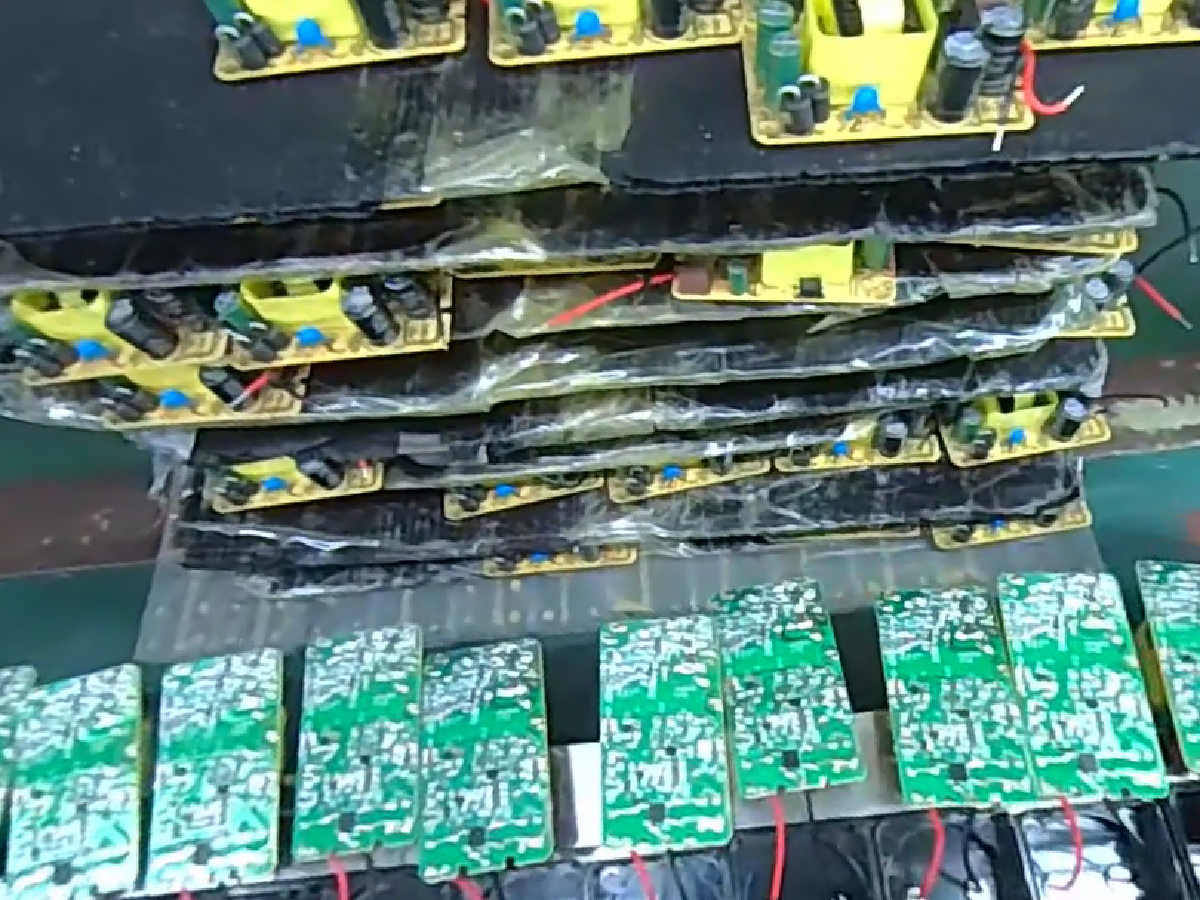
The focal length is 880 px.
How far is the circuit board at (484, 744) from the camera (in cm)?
26.2
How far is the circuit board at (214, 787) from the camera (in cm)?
26.5
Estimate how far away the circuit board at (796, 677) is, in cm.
27.2
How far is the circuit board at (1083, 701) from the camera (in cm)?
26.2
